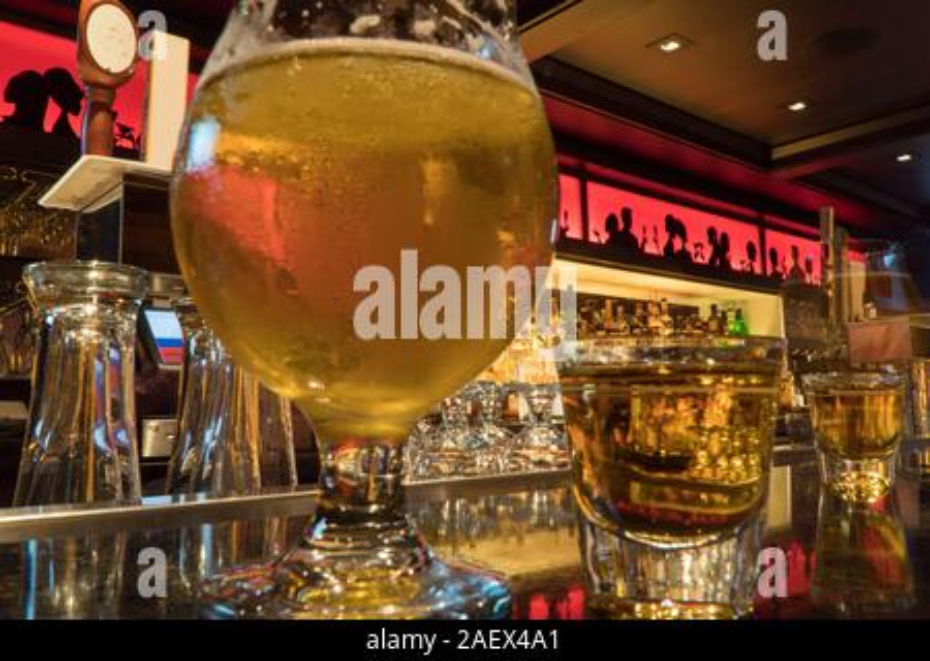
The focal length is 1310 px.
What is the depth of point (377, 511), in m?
0.38
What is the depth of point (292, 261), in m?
0.36
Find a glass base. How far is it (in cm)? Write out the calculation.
Pixel: (356, 595)
Endpoints: (203, 593), (509, 595)
Size in pixels = √((509 - 203)² + (595 - 593)²) = 306 px
Physical size ≈ 8.2 cm
Depth = focal length × physical size / size in pixels = 1310 × 8.2 / 306 = 35.1 cm
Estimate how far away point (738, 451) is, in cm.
39.2
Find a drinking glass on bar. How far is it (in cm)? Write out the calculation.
Pixel: (670, 469)
Endpoints: (670, 616), (672, 339)
Size in pixels = √((672 - 670)² + (616 - 339)²) = 277 px
Physical size ≈ 8.2 cm
Depth = focal length × physical size / size in pixels = 1310 × 8.2 / 277 = 38.8 cm
